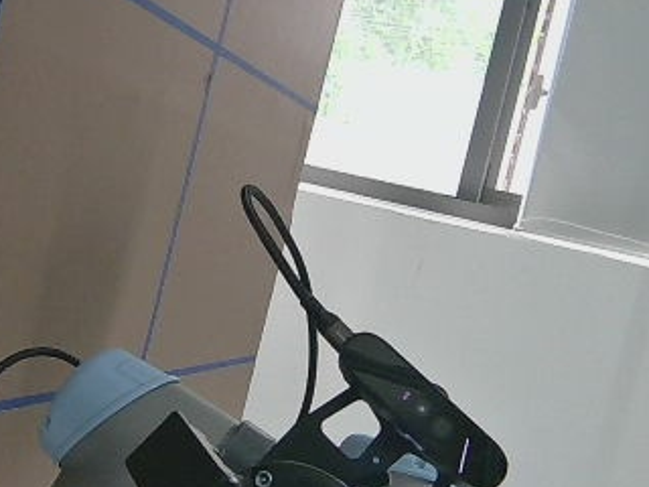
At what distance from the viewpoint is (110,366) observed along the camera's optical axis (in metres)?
0.52

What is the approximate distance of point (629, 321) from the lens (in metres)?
2.36

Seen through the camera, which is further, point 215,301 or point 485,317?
point 485,317

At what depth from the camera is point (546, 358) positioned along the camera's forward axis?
2415mm

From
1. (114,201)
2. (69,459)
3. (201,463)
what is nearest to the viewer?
(201,463)

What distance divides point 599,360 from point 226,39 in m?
1.59

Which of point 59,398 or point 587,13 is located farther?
point 587,13

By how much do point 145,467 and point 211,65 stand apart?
741mm

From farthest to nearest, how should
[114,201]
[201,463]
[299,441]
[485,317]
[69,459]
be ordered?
[485,317] > [114,201] > [69,459] > [299,441] > [201,463]

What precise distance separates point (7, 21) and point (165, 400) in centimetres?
36.8

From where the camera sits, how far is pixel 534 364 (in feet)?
7.95

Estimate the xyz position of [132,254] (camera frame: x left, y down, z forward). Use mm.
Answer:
(207, 12, 1004)

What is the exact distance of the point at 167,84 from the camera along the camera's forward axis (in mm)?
986

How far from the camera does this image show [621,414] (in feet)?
7.73

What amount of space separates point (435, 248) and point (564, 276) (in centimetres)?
33.2

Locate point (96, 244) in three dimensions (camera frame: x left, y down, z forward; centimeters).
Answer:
(22.8, 0.1, 92.5)

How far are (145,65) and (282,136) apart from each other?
1.412ft

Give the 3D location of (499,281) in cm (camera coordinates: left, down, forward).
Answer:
(-44.6, 9.6, 245.7)

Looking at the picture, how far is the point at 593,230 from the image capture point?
8.147ft

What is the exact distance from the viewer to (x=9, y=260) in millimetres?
795

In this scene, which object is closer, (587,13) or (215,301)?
(215,301)

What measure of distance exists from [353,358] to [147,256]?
63.9 cm

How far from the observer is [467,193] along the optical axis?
2.78m
